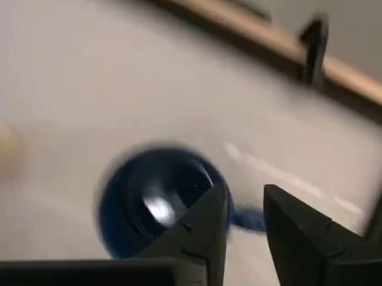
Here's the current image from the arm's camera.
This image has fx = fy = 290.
[request] Estimate the distance that separates the spot at pixel 352,87 and the navy mug @ 158,201. Round it.
[reply] Estimated: 24 centimeters.
[request] Estimate the distance from the camera to the navy mug @ 158,201. Round it.
[reply] Around 26 centimeters.
[request] Quick one: depth of the spot at pixel 214,121? Round it.
[reply] I'd estimate 31 centimeters.
